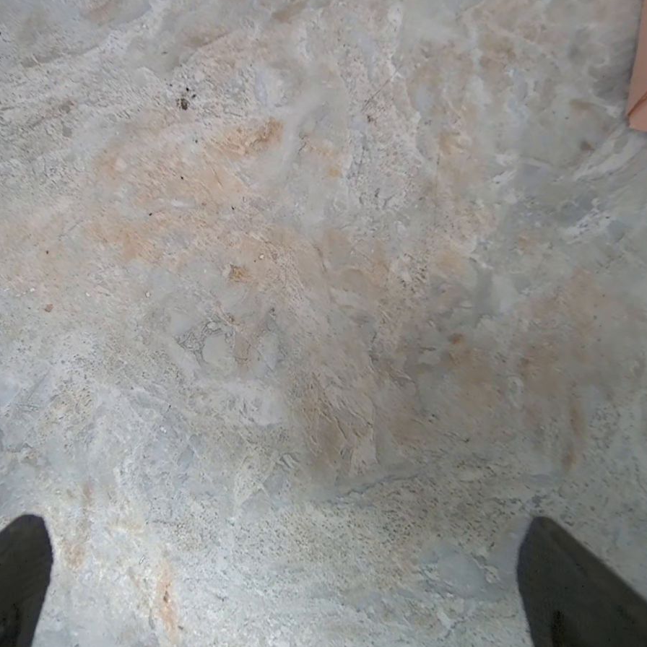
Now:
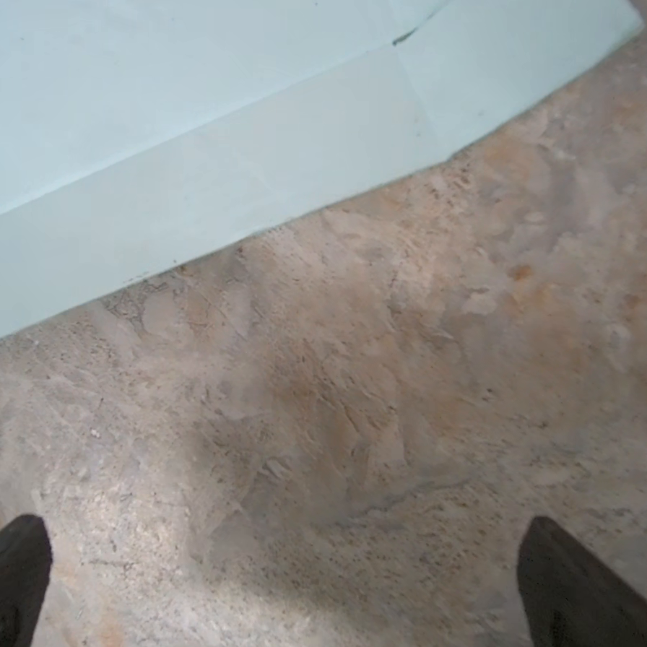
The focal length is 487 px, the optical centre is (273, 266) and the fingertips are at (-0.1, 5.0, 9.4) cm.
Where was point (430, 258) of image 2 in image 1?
[398, 325]
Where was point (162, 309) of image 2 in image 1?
[216, 346]
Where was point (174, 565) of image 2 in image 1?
[213, 525]
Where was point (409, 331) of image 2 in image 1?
[383, 372]
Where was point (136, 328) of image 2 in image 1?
[197, 358]
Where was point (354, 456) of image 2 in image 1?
[342, 455]
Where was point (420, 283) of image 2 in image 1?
[391, 341]
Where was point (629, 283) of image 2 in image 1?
[523, 351]
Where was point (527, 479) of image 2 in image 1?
[455, 476]
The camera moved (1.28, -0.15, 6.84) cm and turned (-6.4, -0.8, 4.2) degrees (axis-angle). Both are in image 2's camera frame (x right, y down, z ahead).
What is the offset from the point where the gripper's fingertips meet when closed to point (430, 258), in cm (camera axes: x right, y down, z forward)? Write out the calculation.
Match in image 1: (398, 325)
Lens distortion: small
Corrected for the turn = (398, 325) rotated by (6.4, 0.8, -4.2) degrees = (406, 261)
Shift in x = 406 - 430 = -24 px
Pixels from centre = 406 - 273 = 133 px
Depth = (focal length × move right - pixels from centre × move ahead) / shift = (487 × 1.28 - 133 × 6.84) / (-24) = (623.36 - 909.72) / (-24) = -286.36 / (-24) = 11.9 cm
Right of the camera = (x - centre x) × depth / focal length = (430 - 273) × 11.9 / 487 = 3.8 cm
Down from the camera = (y - centre y) × depth / focal length = (258 - 266) × 11.9 / 487 = -0.2 cm
Offset = (right, down, depth) - fingertips = (3.8, -0.2, 11.9) - (-0.1, 5.0, 9.4) = (3.9, -5.2, 2.5) cm
Between the fingers? no
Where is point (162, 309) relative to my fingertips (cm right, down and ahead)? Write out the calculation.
Match in image 1: (216, 346)
Lens distortion: small
Corrected for the turn = (216, 346) rotated by (6.4, 0.8, -4.2) degrees = (227, 295)
Shift in x = 227 - 162 = 65 px
Pixels from centre = 227 - 273 = -46 px
Depth = (focal length × move right - pixels from centre × move ahead) / shift = (487 × 1.28 - (-46) × 6.84) / 65 = (623.36 - (-314.64)) / 65 = 938 / 65 = 14.4 cm
Right of the camera = (x - centre x) × depth / focal length = (162 - 273) × 14.4 / 487 = -3.3 cm
Down from the camera = (y - centre y) × depth / focal length = (309 - 266) × 14.4 / 487 = 1.3 cm
Offset = (right, down, depth) - fingertips = (-3.3, 1.3, 14.4) - (-0.1, 5.0, 9.4) = (-3.2, -3.7, 5.0) cm
Between the fingers? no
